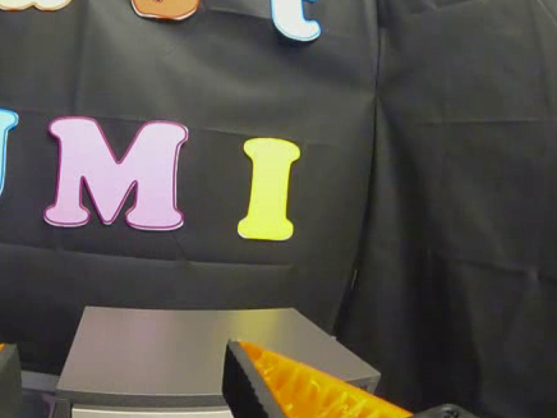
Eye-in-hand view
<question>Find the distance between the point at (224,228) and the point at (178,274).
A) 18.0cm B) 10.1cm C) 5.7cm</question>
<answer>A)</answer>
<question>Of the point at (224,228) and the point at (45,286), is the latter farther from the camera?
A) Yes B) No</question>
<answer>B)</answer>
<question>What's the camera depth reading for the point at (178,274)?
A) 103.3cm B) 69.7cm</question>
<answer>A)</answer>
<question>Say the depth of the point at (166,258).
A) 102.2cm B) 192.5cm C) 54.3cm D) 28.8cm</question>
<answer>A)</answer>
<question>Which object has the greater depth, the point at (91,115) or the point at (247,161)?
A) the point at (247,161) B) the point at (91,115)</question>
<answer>A)</answer>
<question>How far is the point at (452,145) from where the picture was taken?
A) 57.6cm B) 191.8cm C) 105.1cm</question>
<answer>C)</answer>
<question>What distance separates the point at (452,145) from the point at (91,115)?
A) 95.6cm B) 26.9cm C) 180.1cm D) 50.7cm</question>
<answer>A)</answer>
